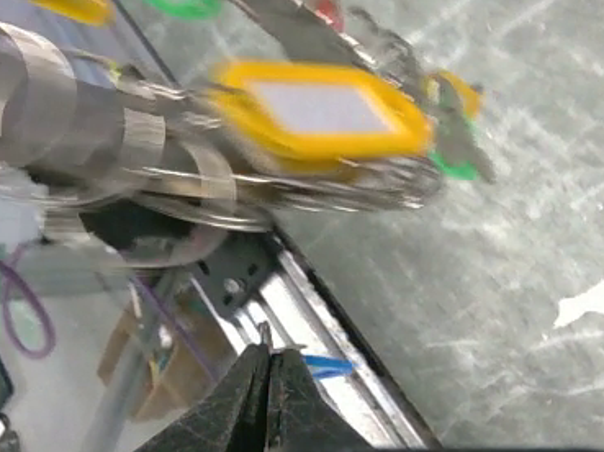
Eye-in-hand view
Is the spot at pixel 426,302 nearer than 30 inches to the camera or not?
yes

Distance from camera to the spot at pixel 462,249: does it exceed 20 inches?
no

Of the spot at pixel 349,118 and the spot at pixel 162,27, which sits deeper in the scene? Answer in a sentence.
Checking the spot at pixel 349,118 against the spot at pixel 162,27, the farther from the camera turns out to be the spot at pixel 162,27.

What depth does the camera see the spot at pixel 151,18 at, in inches? Answer in a sentence.
Looking through the camera, the spot at pixel 151,18 is about 21.9 inches away.

What is the distance between the camera and the spot at pixel 187,382, in inches? Answer in a sentence.
The spot at pixel 187,382 appears at a camera distance of 20.8 inches.

